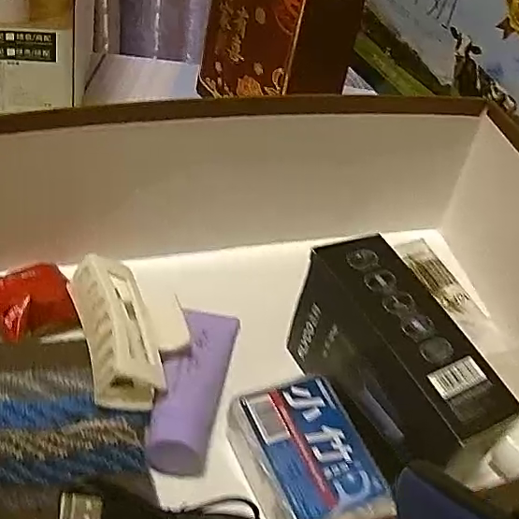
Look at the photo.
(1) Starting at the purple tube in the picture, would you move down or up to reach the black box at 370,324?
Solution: Up.
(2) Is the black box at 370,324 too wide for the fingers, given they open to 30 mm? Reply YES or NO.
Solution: YES.
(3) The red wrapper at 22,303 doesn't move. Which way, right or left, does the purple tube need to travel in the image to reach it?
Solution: Left.
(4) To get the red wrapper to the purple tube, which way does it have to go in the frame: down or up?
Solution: Down.
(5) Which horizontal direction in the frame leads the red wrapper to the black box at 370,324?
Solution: Right.
